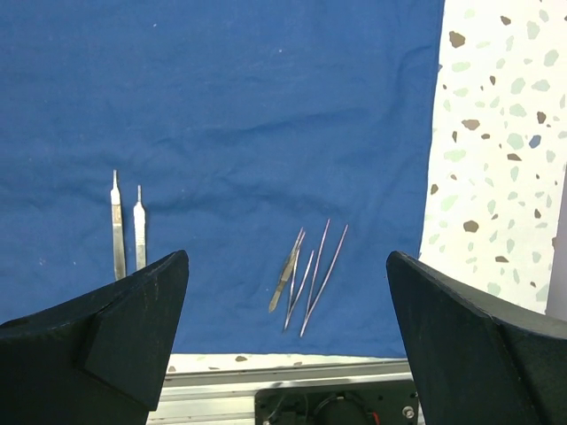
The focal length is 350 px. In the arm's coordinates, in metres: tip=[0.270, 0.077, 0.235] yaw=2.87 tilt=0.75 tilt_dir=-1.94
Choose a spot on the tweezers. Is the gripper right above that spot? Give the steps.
Tweezers: pixel (288, 265)
Going straight down, the gripper lands at: (271, 208)
Gap right in the image: about 0.018 m
Gap up in the image: about -0.061 m
Image right, in the arm's axes = (cos(yaw), sin(yaw)) = (cos(2.87), sin(2.87)) = (-0.963, 0.268)
Image up, in the arm's axes = (-sin(yaw), cos(yaw)) = (-0.268, -0.963)
Move = gap right * image right + gap up * image up = 0.018 * (-0.963, 0.268) + (-0.061) * (-0.268, -0.963) = (-0.001, 0.064) m
New position = tip + move = (0.270, 0.077) + (-0.001, 0.064) = (0.269, 0.141) m
Length of the move = sqrt((-0.001)^2 + 0.064^2) = 0.064 m
Lined up (within 0.02 m)? 0.064 >= 0.02, so no
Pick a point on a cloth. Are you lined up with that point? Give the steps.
Cloth: pixel (262, 119)
Going straight down, the gripper lands at: (271, 208)
Gap right in the image: about -0.007 m
Gap up in the image: about 0.090 m
Image right, in the arm's axes = (cos(yaw), sin(yaw)) = (cos(2.87), sin(2.87)) = (-0.963, 0.268)
Image up, in the arm's axes = (-sin(yaw), cos(yaw)) = (-0.268, -0.963)
Move = gap right * image right + gap up * image up = -0.007 * (-0.963, 0.268) + 0.090 * (-0.268, -0.963) = (-0.017, -0.089) m
New position = tip + move = (0.270, 0.077) + (-0.017, -0.089) = (0.253, -0.012) m
Length of the move = sqrt((-0.017)^2 + (-0.089)^2) = 0.091 m
Lined up (within 0.02 m)? 0.091 >= 0.02, so no
